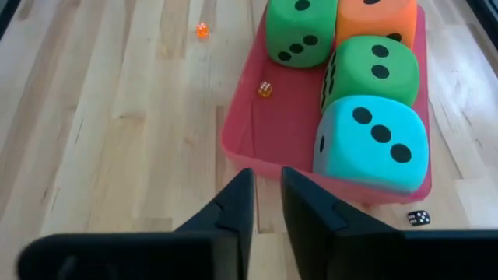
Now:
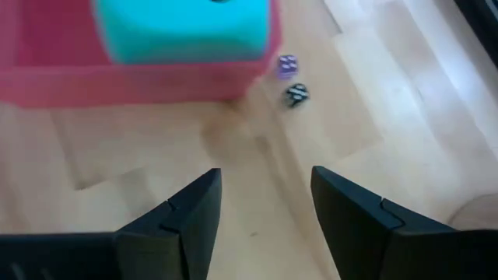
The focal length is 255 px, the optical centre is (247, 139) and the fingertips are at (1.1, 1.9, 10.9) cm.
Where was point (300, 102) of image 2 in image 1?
[422, 224]
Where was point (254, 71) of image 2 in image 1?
[398, 200]
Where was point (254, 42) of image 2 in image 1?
[410, 187]
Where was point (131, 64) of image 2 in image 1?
[335, 178]
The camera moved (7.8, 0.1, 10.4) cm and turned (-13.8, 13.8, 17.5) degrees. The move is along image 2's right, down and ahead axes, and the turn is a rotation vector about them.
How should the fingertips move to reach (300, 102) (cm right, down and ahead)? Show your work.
Match in image 1: (422, 224)
Lens distortion: too large to triangulate
Estimated depth ≈ 19.3 cm
Right of the camera = (x − centre x) × depth / focal length = (300 − 247) × 19.3 / 255 = 4.0 cm
Down from the camera = (y − centre y) × depth / focal length = (102 − 139) × 19.3 / 255 = -2.8 cm
From the fingertips = (right, down, depth) − fingertips = (4.0, -2.8, 19.3) − (1.1, 1.9, 10.9) = (2.9, -4.7, 8.4) cm
Would closing now pinch that exact spot? no
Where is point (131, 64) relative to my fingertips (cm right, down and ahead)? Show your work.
Match in image 1: (335, 178)
Lens distortion: small
Without the rotation = (335, 178) rotated by (13.8, -13.8, -17.5) degrees = (269, 99)
Disparity in x = 269 − 131 = 138 px
Pixels from centre = 269 − 247 = 22 px
Depth = (focal length × move right − pixels from centre × move ahead) / disparity = (255 × 7.8 − 22 × 10.4) / 138 = (1989 − 228.8) / 138 = 1760.2 / 138 = 12.8 cm
Right of the camera = (x − centre x) × depth / focal length = (131 − 247) × 12.8 / 255 = -5.8 cm
Down from the camera = (y − centre y) × depth / focal length = (64 − 139) × 12.8 / 255 = -3.8 cm
From the fingertips = (right, down, depth) − fingertips = (-5.8, -3.8, 12.8) − (1.1, 1.9, 10.9) = (-6.9, -5.7, 1.9) cm
Would closing now pinch that exact spot? no
